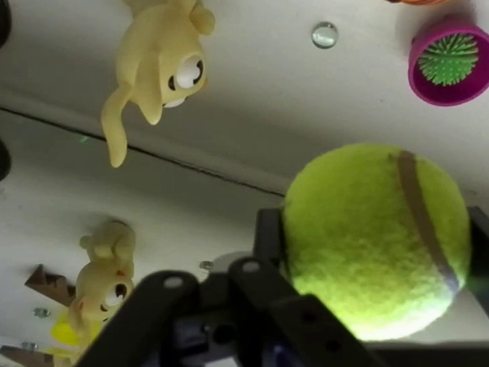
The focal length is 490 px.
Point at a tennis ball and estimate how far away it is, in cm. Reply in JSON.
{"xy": [365, 253], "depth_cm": 13.1}
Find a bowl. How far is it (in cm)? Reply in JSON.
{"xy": [462, 94], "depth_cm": 34.4}
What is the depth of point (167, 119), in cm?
41.8
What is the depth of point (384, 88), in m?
0.384
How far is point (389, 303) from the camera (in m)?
0.134
